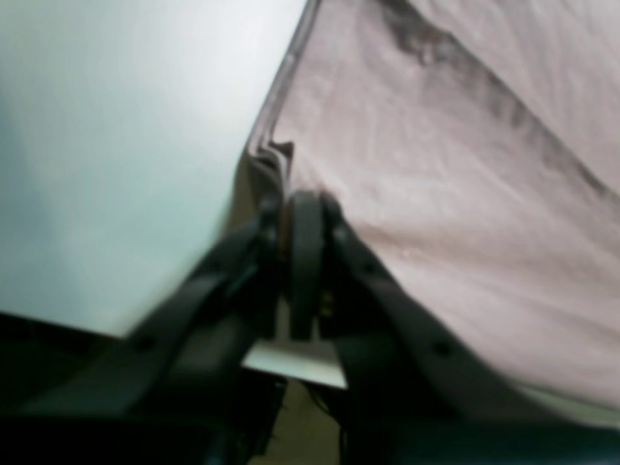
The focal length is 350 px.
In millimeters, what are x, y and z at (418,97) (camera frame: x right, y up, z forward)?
(50, 62, 165)

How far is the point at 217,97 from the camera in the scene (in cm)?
13.6

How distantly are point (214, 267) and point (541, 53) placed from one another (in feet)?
0.704

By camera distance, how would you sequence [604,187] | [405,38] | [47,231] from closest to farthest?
1. [47,231]
2. [405,38]
3. [604,187]

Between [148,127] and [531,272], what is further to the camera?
[531,272]

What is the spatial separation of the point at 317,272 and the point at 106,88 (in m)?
0.099

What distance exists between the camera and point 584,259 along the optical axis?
21.8 cm

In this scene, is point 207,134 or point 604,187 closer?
point 207,134

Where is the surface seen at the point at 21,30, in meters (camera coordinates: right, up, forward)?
(-0.094, 0.066, 0.109)

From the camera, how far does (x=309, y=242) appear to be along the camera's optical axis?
0.321 feet

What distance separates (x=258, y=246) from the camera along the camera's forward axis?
9.5 cm

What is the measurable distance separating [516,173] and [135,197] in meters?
0.187

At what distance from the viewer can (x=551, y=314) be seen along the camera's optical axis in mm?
208

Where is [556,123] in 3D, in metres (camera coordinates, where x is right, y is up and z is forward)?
(0.137, 0.061, 0.202)

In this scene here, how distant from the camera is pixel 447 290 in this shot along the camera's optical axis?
177 mm

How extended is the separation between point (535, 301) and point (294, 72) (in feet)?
0.589

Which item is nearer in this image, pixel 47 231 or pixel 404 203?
pixel 47 231

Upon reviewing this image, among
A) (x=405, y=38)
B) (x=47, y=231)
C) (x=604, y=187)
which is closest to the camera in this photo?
(x=47, y=231)

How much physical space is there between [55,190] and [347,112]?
115 mm

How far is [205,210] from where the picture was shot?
13.7 cm

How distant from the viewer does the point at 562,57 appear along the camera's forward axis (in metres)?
0.204

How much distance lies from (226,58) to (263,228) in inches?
3.04

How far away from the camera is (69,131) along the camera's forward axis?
0.116 meters
